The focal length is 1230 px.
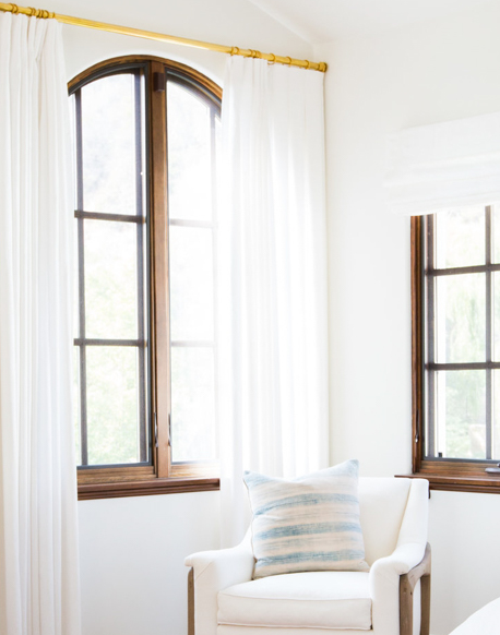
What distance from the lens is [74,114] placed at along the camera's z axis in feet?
15.9

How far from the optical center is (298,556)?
4211 millimetres

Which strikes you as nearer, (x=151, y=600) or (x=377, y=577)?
(x=377, y=577)

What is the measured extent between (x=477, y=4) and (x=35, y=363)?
2.18 metres

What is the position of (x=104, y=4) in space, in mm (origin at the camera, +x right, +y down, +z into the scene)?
(-561, -1202, 4828)

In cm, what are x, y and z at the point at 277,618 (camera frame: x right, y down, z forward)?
(9, 97, 391)

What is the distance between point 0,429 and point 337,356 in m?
1.63

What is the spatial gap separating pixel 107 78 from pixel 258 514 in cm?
185

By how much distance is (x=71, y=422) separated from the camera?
177 inches

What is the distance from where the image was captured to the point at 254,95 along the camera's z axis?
5172 millimetres

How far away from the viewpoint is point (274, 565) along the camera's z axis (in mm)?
4203

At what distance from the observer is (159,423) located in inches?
195

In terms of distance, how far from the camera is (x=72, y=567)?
175 inches

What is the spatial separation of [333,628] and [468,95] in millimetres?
2184

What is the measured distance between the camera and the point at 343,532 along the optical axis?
427 centimetres

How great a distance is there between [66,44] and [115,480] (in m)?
1.67

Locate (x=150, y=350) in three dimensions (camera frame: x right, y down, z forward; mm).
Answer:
(-402, 135, 4975)

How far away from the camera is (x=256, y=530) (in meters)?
4.30

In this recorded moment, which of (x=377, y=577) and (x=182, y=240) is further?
(x=182, y=240)

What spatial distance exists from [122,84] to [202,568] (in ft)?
6.66

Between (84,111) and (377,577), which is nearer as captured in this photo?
(377,577)
